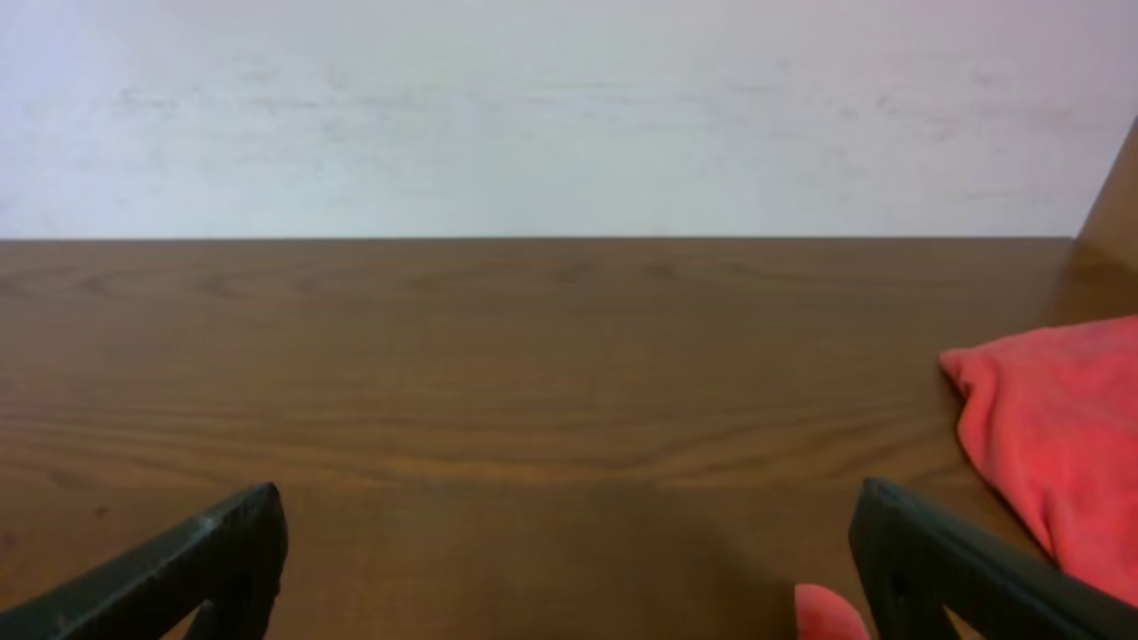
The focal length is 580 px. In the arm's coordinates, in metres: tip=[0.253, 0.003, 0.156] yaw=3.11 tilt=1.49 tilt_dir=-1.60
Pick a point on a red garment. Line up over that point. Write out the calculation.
Red garment: pixel (1053, 427)
Where the gripper would land: below the picture
Offset right in the picture ≈ 0.289 m
Offset up in the picture ≈ 0.205 m
Picture right, in the arm's axes = (cos(yaw), sin(yaw)) = (cos(3.11), sin(3.11)) = (-1.000, 0.032)
Picture up, in the arm's axes = (-sin(yaw), cos(yaw)) = (-0.032, -1.000)
Move = offset right · picture right + offset up · picture up = 0.289 · (-1.000, 0.032) + 0.205 · (-0.032, -1.000) = (-0.296, -0.196) m
New position = tip + move = (0.253, 0.003) + (-0.296, -0.196) = (-0.043, -0.193) m
Distance to move = √((-0.296)² + (-0.196)²) = 0.355 m
Already lined up (within 0.02 m)? 0.355 ≥ 0.02, so no
